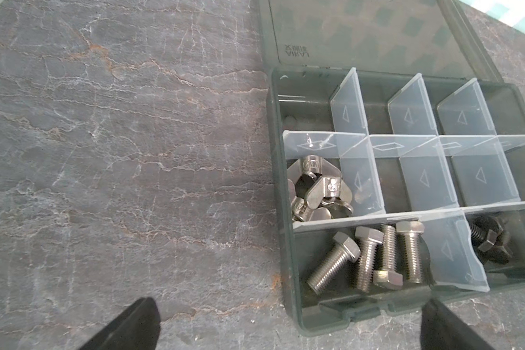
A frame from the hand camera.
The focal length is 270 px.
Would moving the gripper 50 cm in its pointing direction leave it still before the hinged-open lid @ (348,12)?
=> no
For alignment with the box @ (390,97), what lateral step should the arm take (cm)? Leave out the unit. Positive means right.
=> 12.0
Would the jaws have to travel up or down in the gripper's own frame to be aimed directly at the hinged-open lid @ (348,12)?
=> up
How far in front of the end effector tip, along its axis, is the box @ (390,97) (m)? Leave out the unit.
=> 0.234
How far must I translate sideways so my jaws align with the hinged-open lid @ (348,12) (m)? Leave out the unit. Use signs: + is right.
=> 0.086
